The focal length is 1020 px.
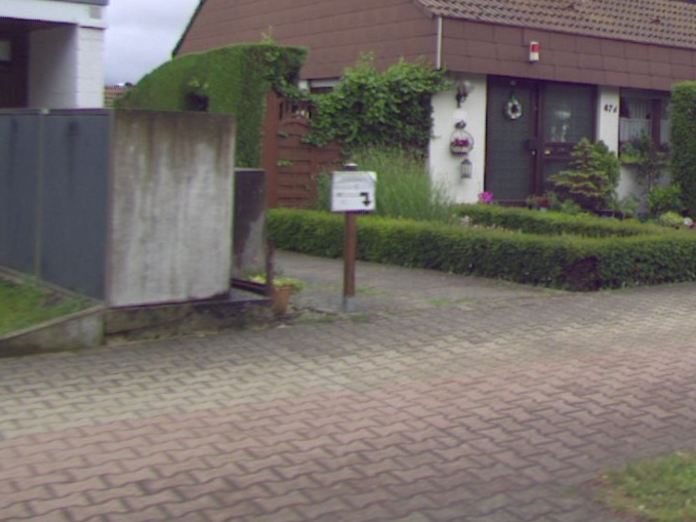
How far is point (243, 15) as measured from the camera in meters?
20.9

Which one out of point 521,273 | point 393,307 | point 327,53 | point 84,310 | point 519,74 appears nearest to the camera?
point 84,310

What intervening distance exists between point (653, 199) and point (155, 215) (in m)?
11.1

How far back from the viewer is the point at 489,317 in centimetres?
753

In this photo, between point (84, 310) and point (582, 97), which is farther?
point (582, 97)

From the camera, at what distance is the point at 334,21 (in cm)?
1742

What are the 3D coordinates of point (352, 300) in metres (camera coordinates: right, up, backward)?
(0.05, -0.30, -8.20)

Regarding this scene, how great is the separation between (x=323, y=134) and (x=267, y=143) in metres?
0.84

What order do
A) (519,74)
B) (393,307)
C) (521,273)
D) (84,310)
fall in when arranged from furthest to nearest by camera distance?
1. (519,74)
2. (521,273)
3. (393,307)
4. (84,310)

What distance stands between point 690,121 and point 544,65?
8.86 ft

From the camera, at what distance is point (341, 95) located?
14.3 m

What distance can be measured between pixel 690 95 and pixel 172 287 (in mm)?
11311

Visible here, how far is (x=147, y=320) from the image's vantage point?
282 inches

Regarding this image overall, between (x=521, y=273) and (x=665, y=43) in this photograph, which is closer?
(x=521, y=273)

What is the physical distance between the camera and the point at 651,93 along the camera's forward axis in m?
17.0

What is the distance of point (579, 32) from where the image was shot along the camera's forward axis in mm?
15645

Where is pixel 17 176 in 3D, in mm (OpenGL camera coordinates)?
(-2467, 649, -8577)

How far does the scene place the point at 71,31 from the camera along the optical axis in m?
10.1

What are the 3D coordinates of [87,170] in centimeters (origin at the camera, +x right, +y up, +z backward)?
(-169, 60, -736)

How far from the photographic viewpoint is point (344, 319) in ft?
24.9

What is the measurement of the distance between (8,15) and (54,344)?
168 inches

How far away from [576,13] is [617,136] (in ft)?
6.94
